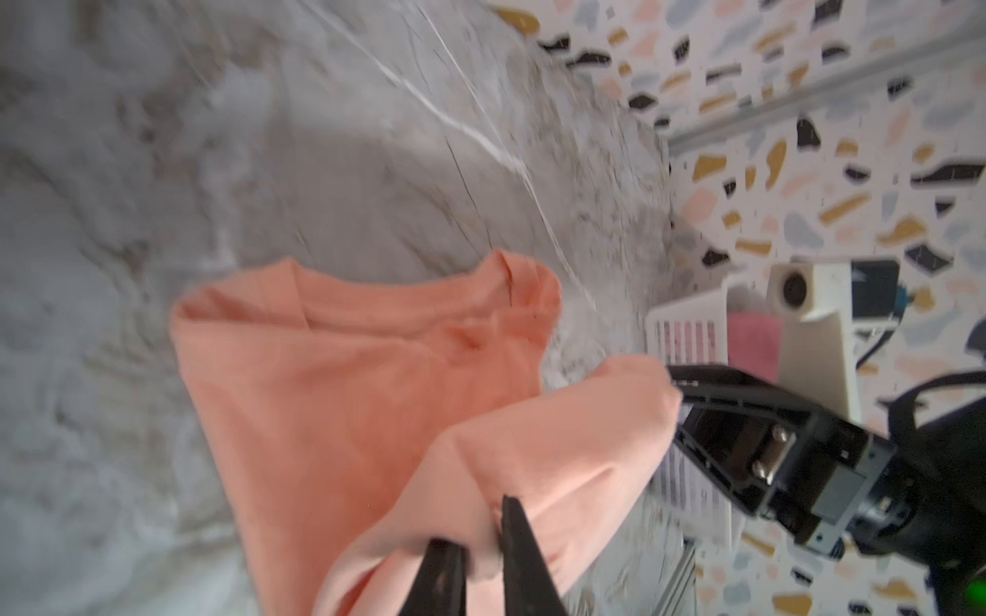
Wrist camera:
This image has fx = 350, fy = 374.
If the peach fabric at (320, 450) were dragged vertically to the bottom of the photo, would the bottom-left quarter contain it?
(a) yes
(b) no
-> a
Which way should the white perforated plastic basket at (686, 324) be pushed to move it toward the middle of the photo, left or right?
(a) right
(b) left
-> b
